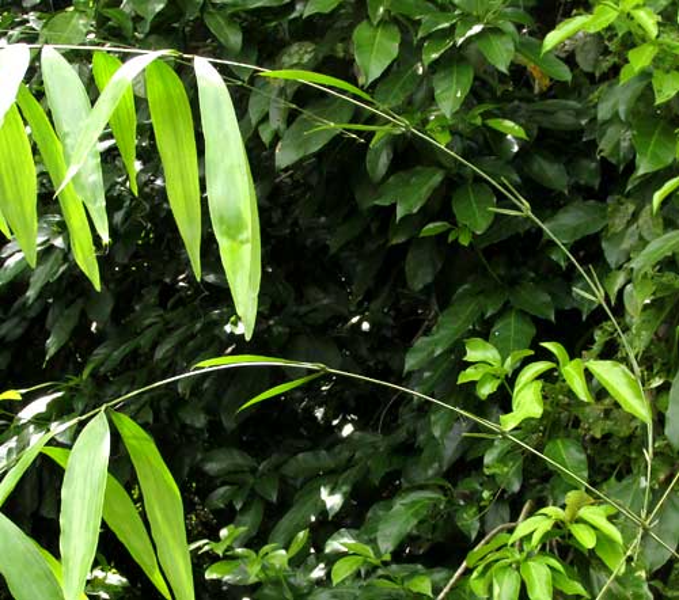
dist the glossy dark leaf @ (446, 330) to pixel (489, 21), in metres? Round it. 0.4 m.
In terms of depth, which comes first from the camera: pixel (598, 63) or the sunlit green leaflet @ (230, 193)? The sunlit green leaflet @ (230, 193).
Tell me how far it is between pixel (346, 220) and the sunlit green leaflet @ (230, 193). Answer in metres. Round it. 1.2 m.
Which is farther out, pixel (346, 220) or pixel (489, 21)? Pixel (346, 220).
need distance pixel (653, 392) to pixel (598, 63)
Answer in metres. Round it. 0.5 m.
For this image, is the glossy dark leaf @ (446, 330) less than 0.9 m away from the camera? No.
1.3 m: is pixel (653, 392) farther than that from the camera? Yes.
